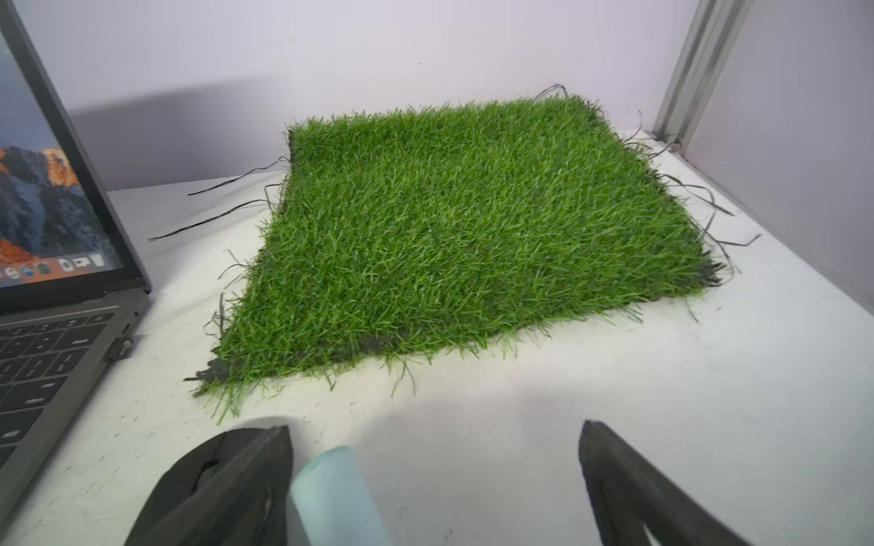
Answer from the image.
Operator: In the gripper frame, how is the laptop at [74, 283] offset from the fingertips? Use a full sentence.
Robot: In gripper coordinates, the offset from the fingertips to the laptop at [74, 283] is 0.270 m left, 0.025 m down and 0.135 m forward.
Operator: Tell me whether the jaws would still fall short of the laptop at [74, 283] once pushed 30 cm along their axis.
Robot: No
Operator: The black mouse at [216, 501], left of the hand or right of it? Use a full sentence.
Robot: The black mouse at [216, 501] lies to the gripper's left.
